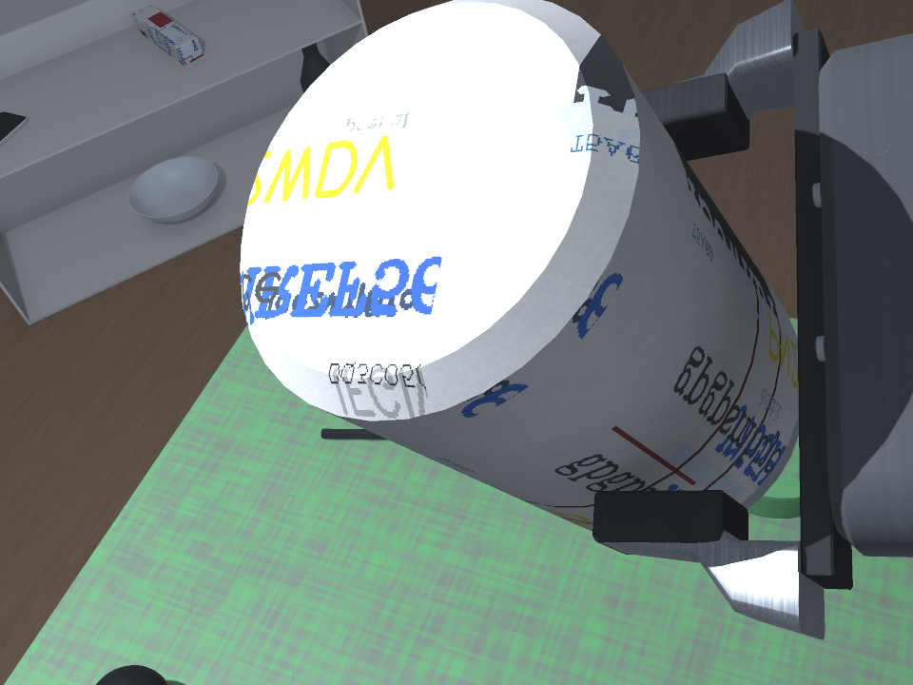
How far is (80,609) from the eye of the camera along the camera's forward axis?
630 millimetres

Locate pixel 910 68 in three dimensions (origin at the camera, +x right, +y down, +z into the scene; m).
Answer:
(0.092, -0.056, 0.199)

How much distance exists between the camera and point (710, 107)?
22.7 cm

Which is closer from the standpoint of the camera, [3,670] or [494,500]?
[494,500]

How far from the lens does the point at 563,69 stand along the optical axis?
0.558 ft

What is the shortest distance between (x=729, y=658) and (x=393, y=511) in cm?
22.6

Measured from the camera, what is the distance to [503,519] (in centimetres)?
62.5

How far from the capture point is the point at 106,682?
54.5cm

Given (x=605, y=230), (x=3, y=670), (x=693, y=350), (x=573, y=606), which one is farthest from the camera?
(x=3, y=670)

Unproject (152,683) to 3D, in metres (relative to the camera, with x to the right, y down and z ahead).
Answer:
(-0.171, 0.191, 0.549)

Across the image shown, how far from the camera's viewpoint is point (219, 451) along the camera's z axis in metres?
0.695

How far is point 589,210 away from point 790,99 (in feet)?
0.341

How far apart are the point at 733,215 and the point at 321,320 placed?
173.1 cm

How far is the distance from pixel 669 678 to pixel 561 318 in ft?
1.448

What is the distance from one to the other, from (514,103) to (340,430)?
1.730ft

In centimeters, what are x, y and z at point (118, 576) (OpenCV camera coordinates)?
(-22.2, 15.3, 64.1)

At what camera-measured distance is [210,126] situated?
217.9 cm

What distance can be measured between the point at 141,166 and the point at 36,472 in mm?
783

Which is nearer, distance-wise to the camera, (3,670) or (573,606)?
(573,606)

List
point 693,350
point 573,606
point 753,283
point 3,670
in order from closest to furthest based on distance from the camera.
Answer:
1. point 693,350
2. point 753,283
3. point 573,606
4. point 3,670

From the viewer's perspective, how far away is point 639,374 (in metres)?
0.184

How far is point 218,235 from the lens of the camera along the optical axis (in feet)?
6.531

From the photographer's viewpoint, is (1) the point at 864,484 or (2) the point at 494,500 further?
(2) the point at 494,500
